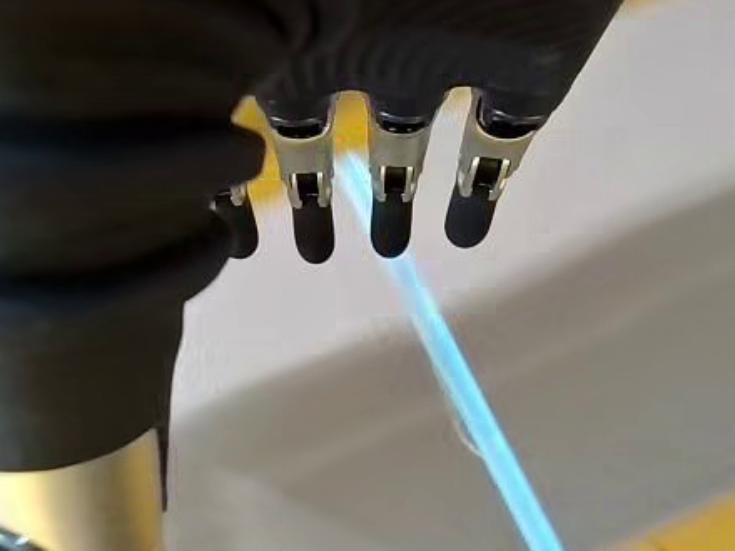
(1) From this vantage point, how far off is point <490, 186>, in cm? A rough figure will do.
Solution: about 16 cm
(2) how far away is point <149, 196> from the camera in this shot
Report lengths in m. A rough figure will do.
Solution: about 0.06 m
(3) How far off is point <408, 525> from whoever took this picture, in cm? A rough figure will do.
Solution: about 64 cm
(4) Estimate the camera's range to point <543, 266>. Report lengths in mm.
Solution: about 664 mm
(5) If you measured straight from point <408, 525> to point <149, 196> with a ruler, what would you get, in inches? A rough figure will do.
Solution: about 26 in
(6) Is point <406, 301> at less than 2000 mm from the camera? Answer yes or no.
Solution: yes
